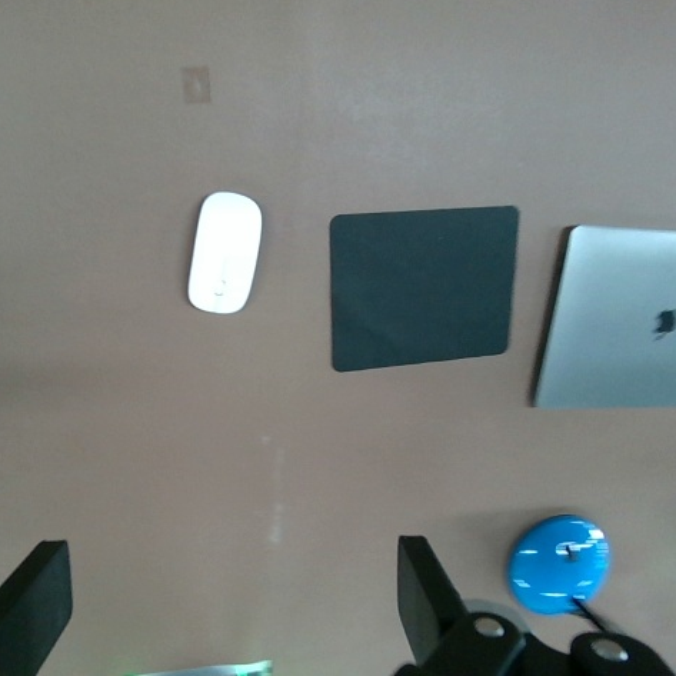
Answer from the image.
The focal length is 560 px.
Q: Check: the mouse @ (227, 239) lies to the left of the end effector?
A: Yes
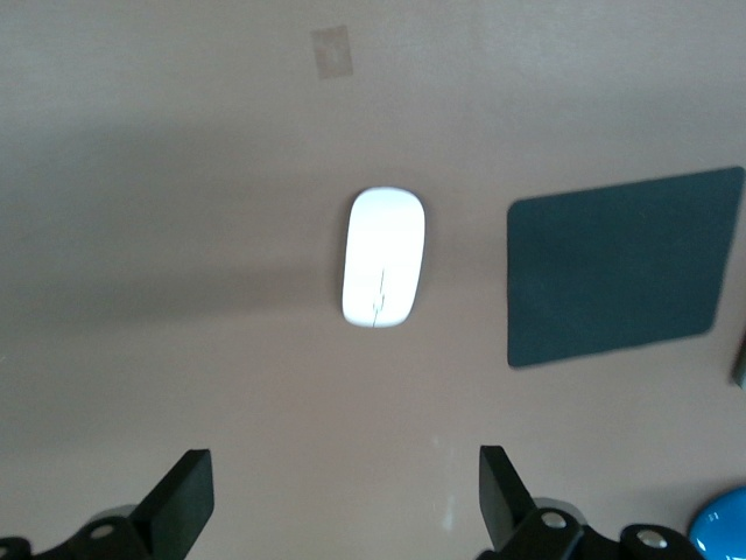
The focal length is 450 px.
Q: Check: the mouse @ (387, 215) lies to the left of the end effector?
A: No
